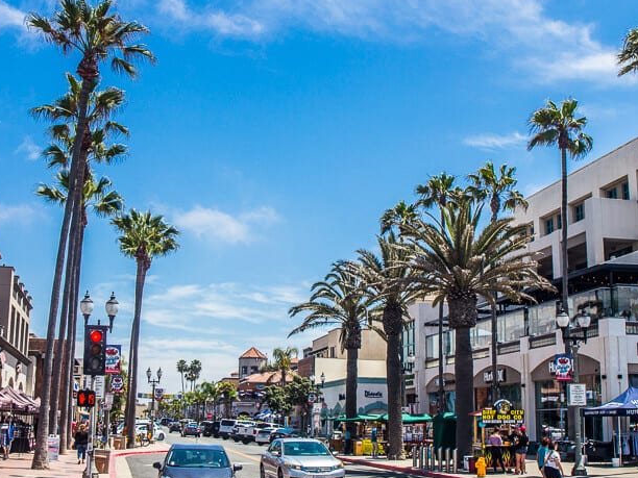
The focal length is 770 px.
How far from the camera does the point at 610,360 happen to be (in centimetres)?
3811

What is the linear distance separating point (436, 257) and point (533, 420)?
1752cm

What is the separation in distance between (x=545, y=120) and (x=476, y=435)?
1669cm

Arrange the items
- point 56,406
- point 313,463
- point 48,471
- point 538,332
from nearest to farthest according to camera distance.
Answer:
point 313,463 → point 48,471 → point 56,406 → point 538,332

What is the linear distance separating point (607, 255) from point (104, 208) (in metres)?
32.4

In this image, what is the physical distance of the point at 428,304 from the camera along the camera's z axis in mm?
66923

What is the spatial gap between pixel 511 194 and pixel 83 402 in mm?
32682

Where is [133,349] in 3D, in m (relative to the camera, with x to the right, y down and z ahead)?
(-13.02, 7.78, 54.32)

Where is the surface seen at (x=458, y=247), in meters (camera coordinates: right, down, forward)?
(5.80, 0.35, 32.23)

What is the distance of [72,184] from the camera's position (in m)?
28.0

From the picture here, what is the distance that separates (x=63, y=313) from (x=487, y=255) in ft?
59.6

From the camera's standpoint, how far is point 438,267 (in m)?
32.7

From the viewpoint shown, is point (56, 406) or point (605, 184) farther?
point (605, 184)

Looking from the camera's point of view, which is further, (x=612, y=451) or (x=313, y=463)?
(x=612, y=451)

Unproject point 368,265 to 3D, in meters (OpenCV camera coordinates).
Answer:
(2.76, 1.45, 43.02)

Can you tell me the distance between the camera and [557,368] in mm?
27185

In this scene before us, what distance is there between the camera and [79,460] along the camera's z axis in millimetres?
32980

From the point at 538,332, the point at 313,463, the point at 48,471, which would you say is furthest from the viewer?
the point at 538,332

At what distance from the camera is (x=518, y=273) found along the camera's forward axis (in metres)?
34.1

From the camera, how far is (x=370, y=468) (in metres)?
35.3

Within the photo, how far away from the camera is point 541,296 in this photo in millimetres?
52397

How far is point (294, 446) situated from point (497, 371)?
29.0 metres
